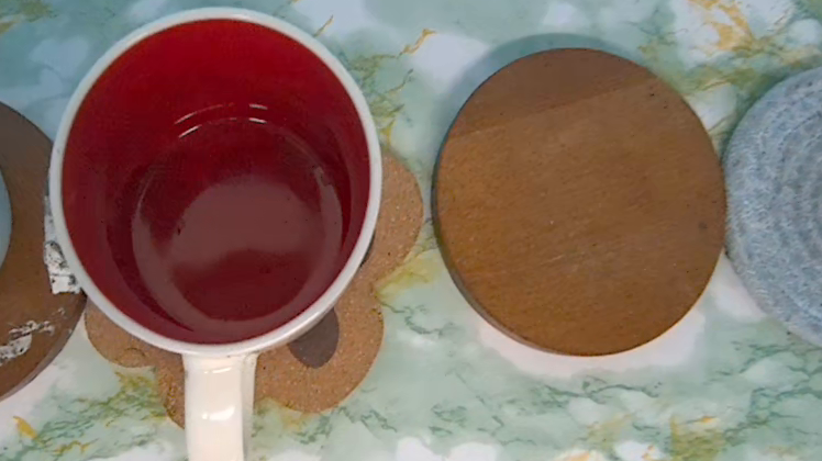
camera depth of the red-lined mug @ [213, 169] = 26.9 centimeters
the brown disc @ [579, 169] real width = 11.0 centimeters
the brown disc @ [579, 169] ↔ the red-lined mug @ [213, 169] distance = 13.7 centimeters
